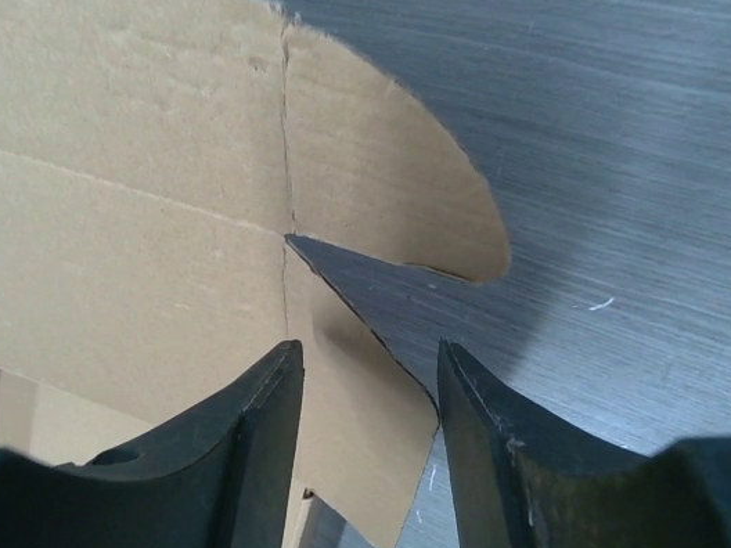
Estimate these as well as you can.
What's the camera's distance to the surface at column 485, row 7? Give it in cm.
Close to 28.1 cm.
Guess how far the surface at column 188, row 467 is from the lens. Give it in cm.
Its depth is about 6.7 cm.
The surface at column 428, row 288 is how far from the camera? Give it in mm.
Depth: 305 mm.
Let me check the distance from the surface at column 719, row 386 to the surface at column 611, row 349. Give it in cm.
4.9 cm
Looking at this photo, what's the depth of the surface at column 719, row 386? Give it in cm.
Looks like 24.8 cm.
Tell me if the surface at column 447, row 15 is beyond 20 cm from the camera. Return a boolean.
True
